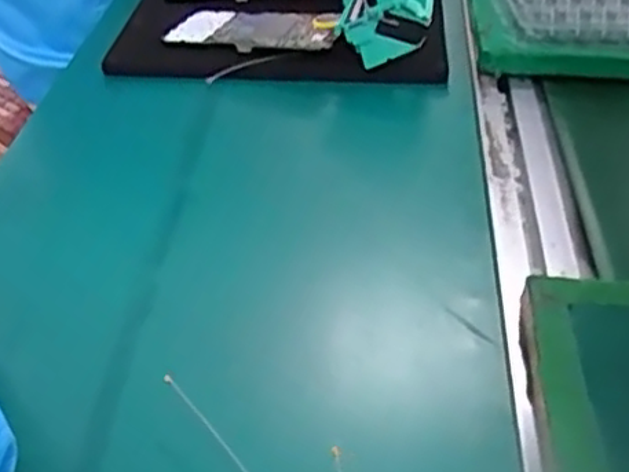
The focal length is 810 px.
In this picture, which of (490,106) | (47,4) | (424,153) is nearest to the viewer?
(424,153)

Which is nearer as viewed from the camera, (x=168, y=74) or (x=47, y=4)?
(x=168, y=74)

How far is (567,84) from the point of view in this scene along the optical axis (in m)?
0.60

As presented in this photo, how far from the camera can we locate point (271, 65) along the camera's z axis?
1.979ft

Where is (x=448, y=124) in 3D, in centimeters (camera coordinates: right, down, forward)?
(8.9, -7.5, 55.7)

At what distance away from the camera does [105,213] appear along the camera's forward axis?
642 millimetres

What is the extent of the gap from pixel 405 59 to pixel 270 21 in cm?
10.9

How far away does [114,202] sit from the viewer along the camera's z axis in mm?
642

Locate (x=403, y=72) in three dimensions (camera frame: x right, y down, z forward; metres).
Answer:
(0.065, -0.121, 0.611)

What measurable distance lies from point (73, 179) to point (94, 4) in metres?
0.34

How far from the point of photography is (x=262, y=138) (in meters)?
0.57

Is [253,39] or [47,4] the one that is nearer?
[253,39]

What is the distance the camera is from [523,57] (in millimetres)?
608

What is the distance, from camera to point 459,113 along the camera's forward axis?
0.57 m

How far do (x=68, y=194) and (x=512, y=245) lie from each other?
1.196 ft

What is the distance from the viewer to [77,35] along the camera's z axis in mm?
906

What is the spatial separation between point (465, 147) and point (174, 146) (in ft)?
0.73

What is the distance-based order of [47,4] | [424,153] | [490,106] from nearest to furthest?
[424,153] < [490,106] < [47,4]

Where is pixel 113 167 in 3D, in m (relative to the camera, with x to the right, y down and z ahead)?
(-0.161, -0.055, 0.637)

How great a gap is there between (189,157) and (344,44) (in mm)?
142

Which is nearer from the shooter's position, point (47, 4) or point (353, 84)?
point (353, 84)

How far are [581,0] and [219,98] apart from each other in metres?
0.31

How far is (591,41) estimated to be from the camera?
2.104ft
